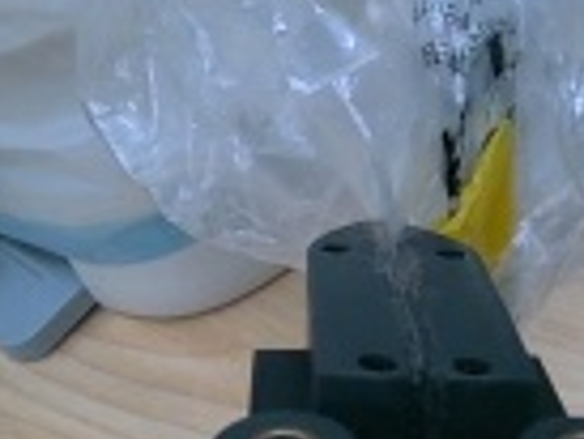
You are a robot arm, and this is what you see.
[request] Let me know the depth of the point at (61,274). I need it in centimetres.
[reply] 32.4
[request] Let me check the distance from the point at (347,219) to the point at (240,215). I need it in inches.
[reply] 0.9
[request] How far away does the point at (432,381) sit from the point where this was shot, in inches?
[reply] 3.2
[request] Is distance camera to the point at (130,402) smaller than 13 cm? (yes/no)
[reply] no
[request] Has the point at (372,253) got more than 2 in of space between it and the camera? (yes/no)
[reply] yes
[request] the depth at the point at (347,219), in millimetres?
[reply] 140
